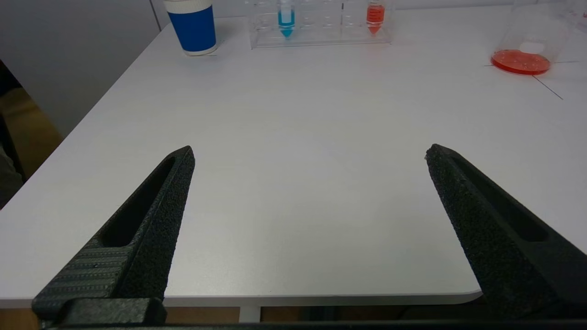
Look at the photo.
how far away is the spot at 75,36 from the spot at 552,174
[centimeters] Reply in plain English.

Taking depth into account, the spot at 552,174 and the spot at 75,36 are 95.8 cm apart.

Identify whichever of the spot at 552,174 and the spot at 75,36 lies farther from the camera. Reply in plain English.

Comparing the spot at 552,174 with the spot at 75,36, the object at greater depth is the spot at 75,36.

What's the z-distance of the spot at 79,100 from the camera, in centimeters? Reply in plain English.

The spot at 79,100 sits 86.1 cm from the camera.

Give me the depth of the spot at 193,204. [centimeters] Reply in plain English.

The photo places the spot at 193,204 at a depth of 27.2 cm.

Say the depth of the spot at 323,169. [centimeters] Reply in plain English.

The scene depth at the spot at 323,169 is 29.3 cm.

